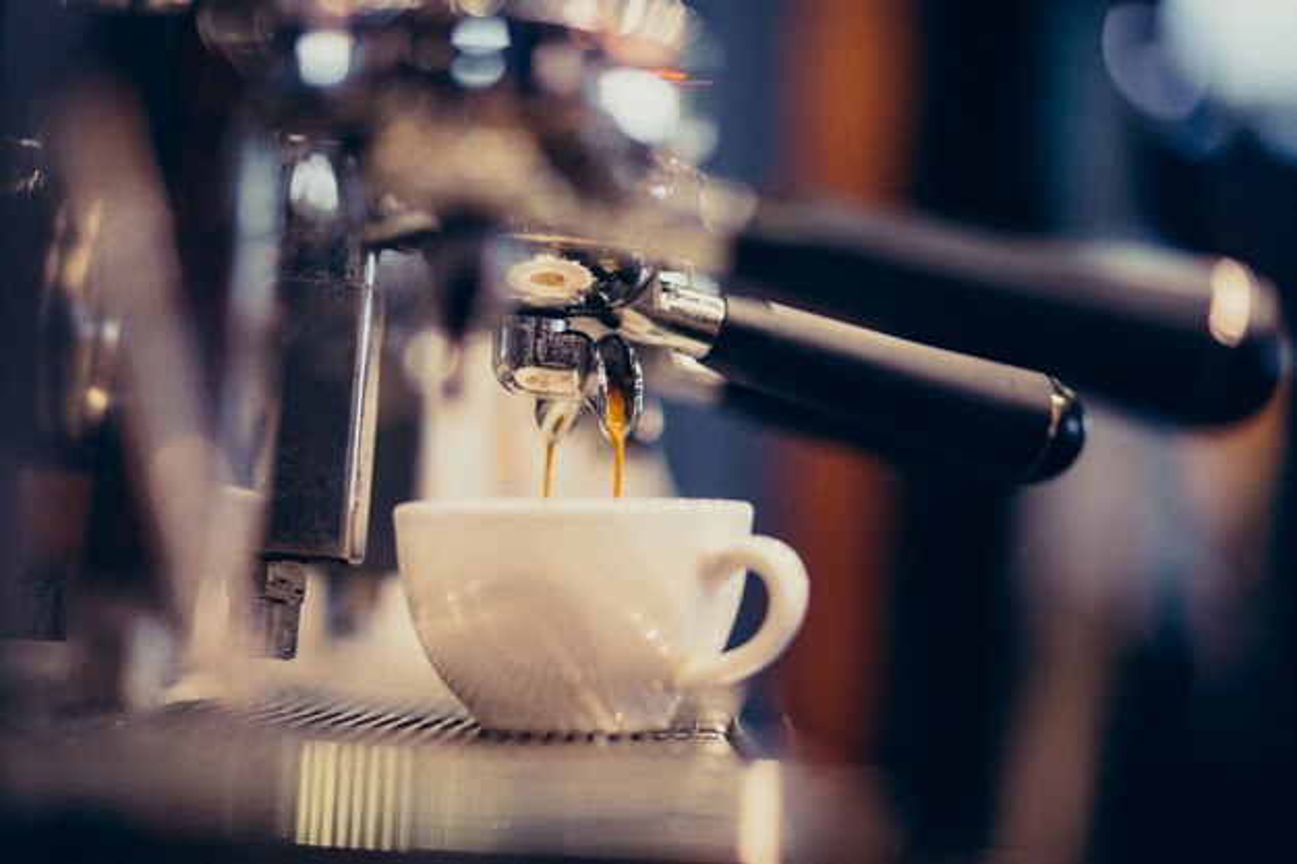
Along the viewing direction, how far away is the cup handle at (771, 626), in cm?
51.0
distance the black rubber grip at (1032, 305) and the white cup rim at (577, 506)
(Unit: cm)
11.4
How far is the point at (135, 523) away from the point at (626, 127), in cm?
17.8
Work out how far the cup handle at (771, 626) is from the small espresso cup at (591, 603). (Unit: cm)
4.2
